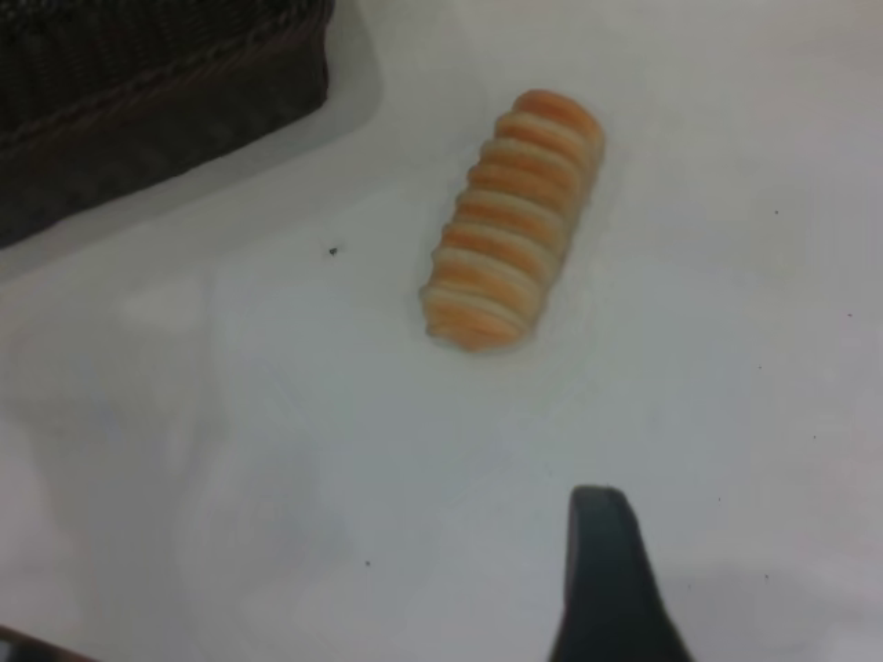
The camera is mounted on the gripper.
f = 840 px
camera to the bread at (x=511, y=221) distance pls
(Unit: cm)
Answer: 43 centimeters from the camera.
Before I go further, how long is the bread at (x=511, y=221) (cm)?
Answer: About 14 centimeters, I think.
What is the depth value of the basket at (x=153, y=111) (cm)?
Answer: Somewhere near 43 centimeters.
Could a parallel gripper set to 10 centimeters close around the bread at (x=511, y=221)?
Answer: Yep.
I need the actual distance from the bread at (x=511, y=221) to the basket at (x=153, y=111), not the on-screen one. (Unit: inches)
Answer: About 7 inches apart.
